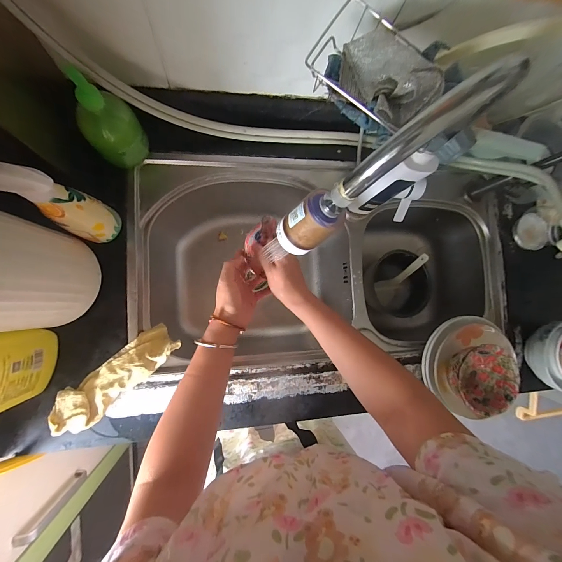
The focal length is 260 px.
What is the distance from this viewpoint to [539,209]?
0.624 m

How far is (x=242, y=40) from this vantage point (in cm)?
38.0

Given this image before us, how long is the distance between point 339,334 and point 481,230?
49.3 centimetres

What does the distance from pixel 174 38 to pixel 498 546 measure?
0.624 metres

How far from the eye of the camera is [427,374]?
498 millimetres

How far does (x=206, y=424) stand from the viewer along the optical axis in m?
0.326

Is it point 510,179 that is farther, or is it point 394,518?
point 510,179

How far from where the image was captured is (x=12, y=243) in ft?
0.922

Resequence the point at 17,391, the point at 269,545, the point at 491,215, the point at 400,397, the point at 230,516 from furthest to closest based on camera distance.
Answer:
the point at 491,215, the point at 17,391, the point at 400,397, the point at 230,516, the point at 269,545

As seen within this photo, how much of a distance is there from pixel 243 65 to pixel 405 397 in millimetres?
529

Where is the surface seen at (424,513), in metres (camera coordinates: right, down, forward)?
(0.109, 0.176, 0.197)

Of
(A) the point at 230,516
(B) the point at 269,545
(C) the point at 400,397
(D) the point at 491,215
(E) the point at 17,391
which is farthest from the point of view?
(D) the point at 491,215

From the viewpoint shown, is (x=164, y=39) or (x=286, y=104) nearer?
(x=164, y=39)

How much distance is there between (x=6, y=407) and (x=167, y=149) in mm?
461

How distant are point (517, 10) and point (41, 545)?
1237mm

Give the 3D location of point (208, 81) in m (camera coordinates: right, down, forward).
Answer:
(-0.123, -0.338, 0.449)

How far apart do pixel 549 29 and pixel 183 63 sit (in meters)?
0.464

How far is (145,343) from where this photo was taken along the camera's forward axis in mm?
455

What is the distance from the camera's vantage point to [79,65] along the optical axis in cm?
35.5

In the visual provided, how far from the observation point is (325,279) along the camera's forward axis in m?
0.686

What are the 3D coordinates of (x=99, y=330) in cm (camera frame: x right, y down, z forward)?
(-31.4, 8.6, 45.0)

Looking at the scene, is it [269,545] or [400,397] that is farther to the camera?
[400,397]

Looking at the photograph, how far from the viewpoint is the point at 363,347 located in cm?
33.9
